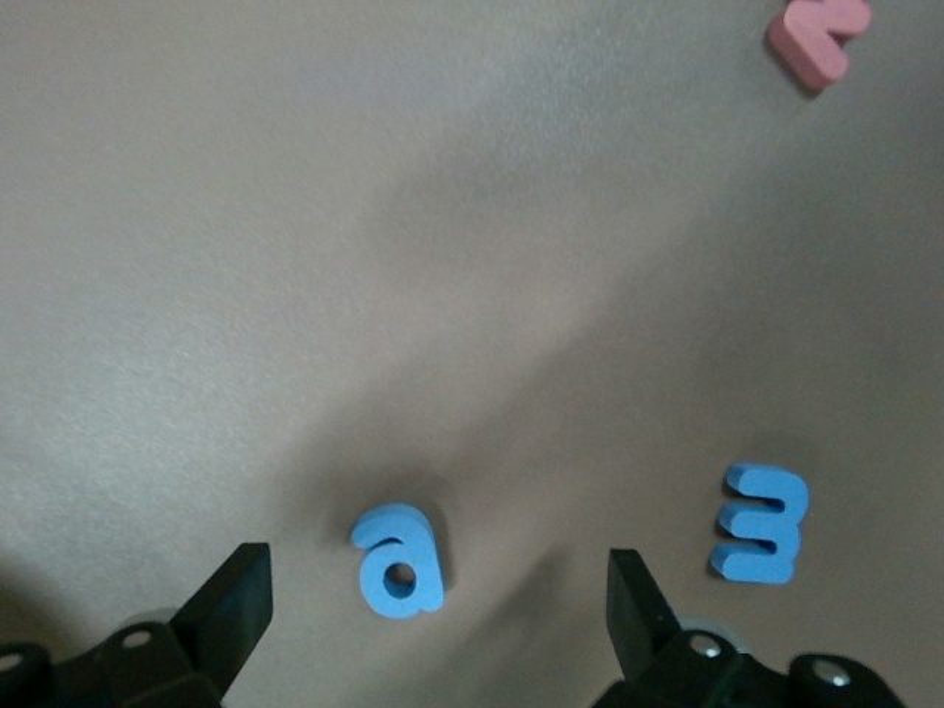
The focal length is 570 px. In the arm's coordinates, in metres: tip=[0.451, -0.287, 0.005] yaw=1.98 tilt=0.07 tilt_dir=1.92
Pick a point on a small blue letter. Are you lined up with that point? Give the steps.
Small blue letter: at (394, 531)
Going straight down, the gripper lands at: (440, 567)
Error right in the image ≈ -0.013 m
Error up in the image ≈ 0.012 m
Image right, in the arm's axes = (cos(yaw), sin(yaw)) = (cos(1.98), sin(1.98)) = (-0.398, 0.917)
Image up, in the arm's axes = (-sin(yaw), cos(yaw)) = (-0.917, -0.398)
Move = error right × image right + error up × image up = -0.013 × (-0.398, 0.917) + 0.012 × (-0.917, -0.398) = (-0.006, -0.017) m
Goal = tip + move = (0.451, -0.287) + (-0.006, -0.017) = (0.445, -0.304) m
Distance to move = √((-0.006)² + (-0.017)²) = 0.018 m
Lined up (within 0.02 m)? 0.018 < 0.02, so yes
